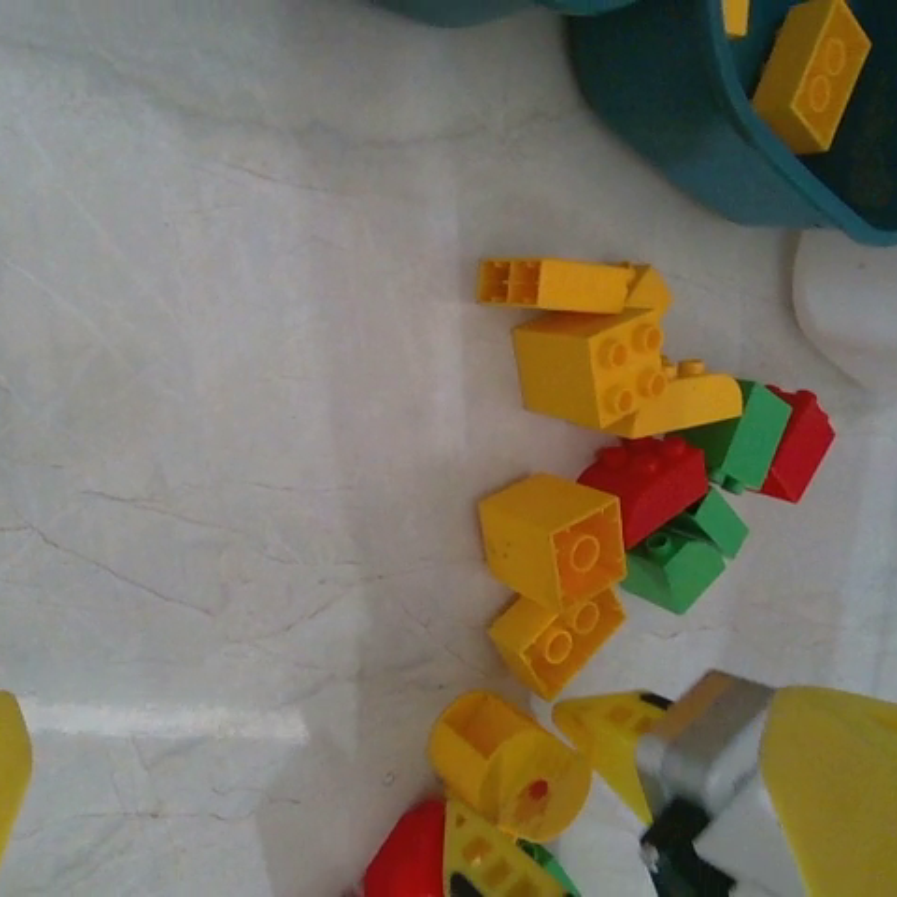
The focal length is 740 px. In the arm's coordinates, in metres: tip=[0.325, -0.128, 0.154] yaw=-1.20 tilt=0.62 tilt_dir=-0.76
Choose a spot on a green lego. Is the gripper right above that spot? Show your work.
Green lego: at (740, 447)
Where the gripper would land: (125, 497)
Gap right in the picture ≈ 0.232 m
Gap up in the picture ≈ -0.007 m, ignoring height (the point only appears above the landing spot because of the viewpoint)
Picture right, in the arm's axes = (cos(yaw), sin(yaw)) = (cos(-1.20), sin(-1.20)) = (0.362, -0.932)
Picture up, in the arm's axes = (-sin(yaw), cos(yaw)) = (0.932, 0.362)
Move = gap right × picture right + gap up × picture up = 0.232 × (0.362, -0.932) + (-0.007) × (0.932, 0.362) = (0.077, -0.219) m
Goal = tip + move = (0.325, -0.128) + (0.077, -0.219) = (0.402, -0.347) m
Length of the move = √(0.077² + (-0.219)²) = 0.232 m
Lined up (within 0.02 m)? 0.232 ≥ 0.02, so no
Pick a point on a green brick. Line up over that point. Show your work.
Green brick: at (711, 518)
Where the gripper would land: (125, 497)
Gap right in the picture ≈ 0.219 m
Gap up in the picture ≈ -0.035 m
Picture right, in the arm's axes = (cos(yaw), sin(yaw)) = (cos(-1.20), sin(-1.20)) = (0.362, -0.932)
Picture up, in the arm's axes = (-sin(yaw), cos(yaw)) = (0.932, 0.362)
Move = gap right × picture right + gap up × picture up = 0.219 × (0.362, -0.932) + (-0.035) × (0.932, 0.362) = (0.047, -0.217) m
Goal = tip + move = (0.325, -0.128) + (0.047, -0.217) = (0.372, -0.345) m
Length of the move = √(0.047² + (-0.217)²) = 0.222 m
Lined up before moving (within 0.02 m)? 0.222 ≥ 0.02, so no
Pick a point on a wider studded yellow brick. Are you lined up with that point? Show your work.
Wider studded yellow brick: at (819, 55)
Where the gripper would land: (125, 497)
Gap right in the picture ≈ 0.263 m
Gap up in the picture ≈ 0.146 m
Picture right, in the arm's axes = (cos(yaw), sin(yaw)) = (cos(-1.20), sin(-1.20)) = (0.362, -0.932)
Picture up, in the arm's axes = (-sin(yaw), cos(yaw)) = (0.932, 0.362)
Move = gap right × picture right + gap up × picture up = 0.263 × (0.362, -0.932) + 0.146 × (0.932, 0.362) = (0.231, -0.192) m
Goal = tip + move = (0.325, -0.128) + (0.231, -0.192) = (0.556, -0.320) m
Length of the move = √(0.231² + (-0.192)²) = 0.300 m
Lined up (within 0.02 m)? 0.300 ≥ 0.02, so no
